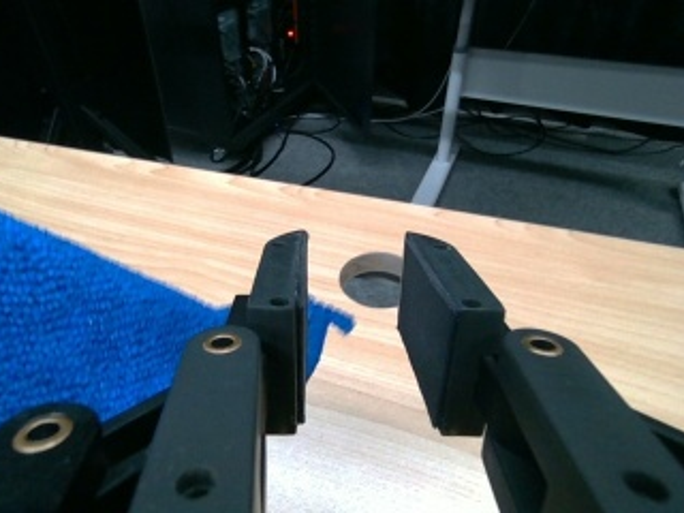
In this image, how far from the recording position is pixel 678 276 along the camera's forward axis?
0.951ft

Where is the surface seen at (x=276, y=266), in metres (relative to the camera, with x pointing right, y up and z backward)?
(-0.012, -0.002, -0.088)

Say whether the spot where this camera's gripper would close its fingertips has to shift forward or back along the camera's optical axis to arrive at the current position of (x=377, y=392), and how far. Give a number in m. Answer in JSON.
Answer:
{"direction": "forward", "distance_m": 0.118}

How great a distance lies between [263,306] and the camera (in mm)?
74

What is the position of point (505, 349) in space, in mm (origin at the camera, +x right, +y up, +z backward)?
(24, -14, -71)

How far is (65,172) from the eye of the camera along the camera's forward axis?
398 mm

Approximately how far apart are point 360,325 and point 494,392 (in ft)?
0.627

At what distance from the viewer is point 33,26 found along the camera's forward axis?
3.751 ft

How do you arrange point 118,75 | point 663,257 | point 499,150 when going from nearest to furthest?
point 663,257 < point 118,75 < point 499,150

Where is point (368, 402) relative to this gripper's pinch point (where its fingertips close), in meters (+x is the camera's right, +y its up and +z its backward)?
(0.010, -0.065, -0.114)

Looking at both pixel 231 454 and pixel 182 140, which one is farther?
pixel 182 140

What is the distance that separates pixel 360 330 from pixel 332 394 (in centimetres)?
4.4

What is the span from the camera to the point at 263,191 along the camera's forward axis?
36.8cm

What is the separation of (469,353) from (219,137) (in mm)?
1569

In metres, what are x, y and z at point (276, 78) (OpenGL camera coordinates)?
(-0.246, 0.671, -1.730)

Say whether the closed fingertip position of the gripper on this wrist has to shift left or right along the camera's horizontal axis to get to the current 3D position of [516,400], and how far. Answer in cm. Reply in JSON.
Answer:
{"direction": "right", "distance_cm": 2.1}

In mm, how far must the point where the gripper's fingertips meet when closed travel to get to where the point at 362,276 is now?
182

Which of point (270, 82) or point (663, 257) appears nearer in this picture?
point (663, 257)

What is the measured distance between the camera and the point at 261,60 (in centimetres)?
164.1

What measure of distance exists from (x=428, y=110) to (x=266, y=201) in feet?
5.287

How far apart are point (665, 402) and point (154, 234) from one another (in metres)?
0.318

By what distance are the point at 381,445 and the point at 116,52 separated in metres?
1.363

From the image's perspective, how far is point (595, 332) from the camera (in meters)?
0.258

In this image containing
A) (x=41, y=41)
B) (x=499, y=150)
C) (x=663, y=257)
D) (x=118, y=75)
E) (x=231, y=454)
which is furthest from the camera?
(x=499, y=150)

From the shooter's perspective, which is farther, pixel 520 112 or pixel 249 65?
pixel 520 112

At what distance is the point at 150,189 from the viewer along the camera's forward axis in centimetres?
37.5

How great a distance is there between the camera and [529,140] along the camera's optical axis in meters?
1.730
